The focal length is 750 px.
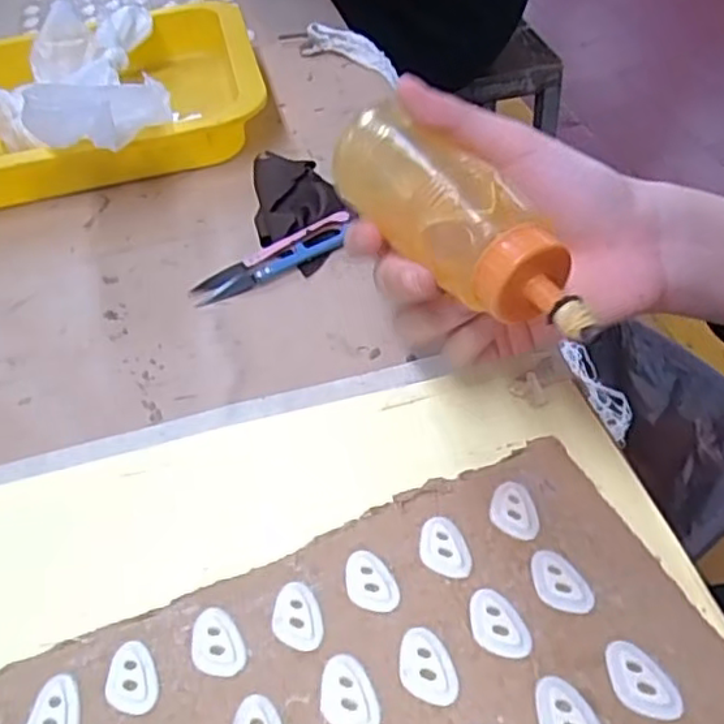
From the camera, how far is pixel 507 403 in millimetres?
338

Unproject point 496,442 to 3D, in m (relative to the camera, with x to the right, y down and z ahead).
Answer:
(0.057, 0.033, 0.327)

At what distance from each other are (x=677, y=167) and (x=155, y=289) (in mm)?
1607

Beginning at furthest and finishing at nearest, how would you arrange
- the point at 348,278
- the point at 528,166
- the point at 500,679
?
1. the point at 348,278
2. the point at 528,166
3. the point at 500,679

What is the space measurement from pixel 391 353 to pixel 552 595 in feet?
0.44

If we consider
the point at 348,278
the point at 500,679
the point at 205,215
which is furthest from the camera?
the point at 205,215

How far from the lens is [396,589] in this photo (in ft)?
0.92

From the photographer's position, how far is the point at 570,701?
247 mm

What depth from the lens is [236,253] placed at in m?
0.41

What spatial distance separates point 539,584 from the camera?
278 millimetres

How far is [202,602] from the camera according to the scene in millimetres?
285

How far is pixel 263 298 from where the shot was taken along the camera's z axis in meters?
0.39

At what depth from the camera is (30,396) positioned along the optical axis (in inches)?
14.07

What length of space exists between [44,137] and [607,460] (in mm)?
324

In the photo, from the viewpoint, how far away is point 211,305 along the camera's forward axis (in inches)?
15.30

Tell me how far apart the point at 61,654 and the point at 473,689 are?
14.3 centimetres

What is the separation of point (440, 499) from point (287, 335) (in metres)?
0.12

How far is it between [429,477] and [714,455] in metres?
0.56

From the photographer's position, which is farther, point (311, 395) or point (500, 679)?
point (311, 395)

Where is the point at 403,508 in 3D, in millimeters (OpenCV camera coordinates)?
(16, 56, 305)

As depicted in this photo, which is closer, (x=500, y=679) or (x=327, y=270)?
(x=500, y=679)

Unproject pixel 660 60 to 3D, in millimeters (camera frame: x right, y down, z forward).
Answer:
(771, -783, 1899)

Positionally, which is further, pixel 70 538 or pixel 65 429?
pixel 65 429
